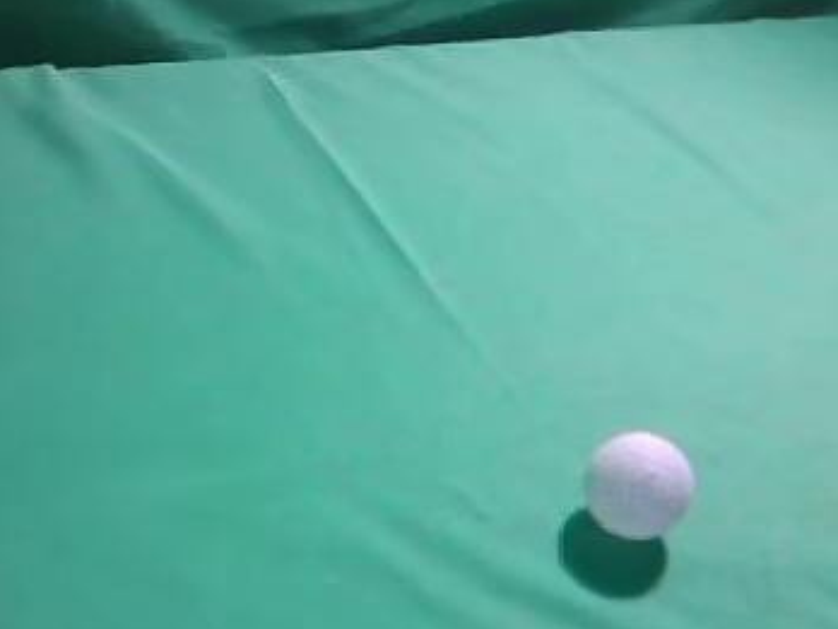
Width-wise, the ball comes in at 1.5 in.
